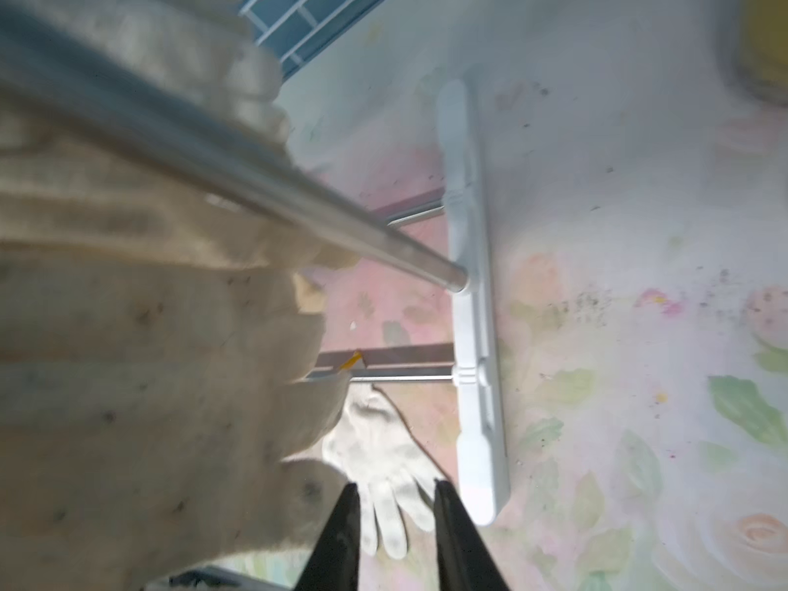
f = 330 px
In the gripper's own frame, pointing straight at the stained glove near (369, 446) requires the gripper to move down.
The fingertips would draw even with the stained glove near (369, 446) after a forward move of 21 cm.
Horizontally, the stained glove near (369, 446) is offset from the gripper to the left.
